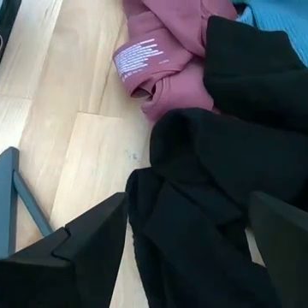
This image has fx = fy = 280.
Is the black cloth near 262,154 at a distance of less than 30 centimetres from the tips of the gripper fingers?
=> yes
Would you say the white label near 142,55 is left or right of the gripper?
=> left
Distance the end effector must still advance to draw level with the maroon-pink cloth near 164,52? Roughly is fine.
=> 16 centimetres
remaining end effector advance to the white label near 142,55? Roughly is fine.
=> 16 centimetres
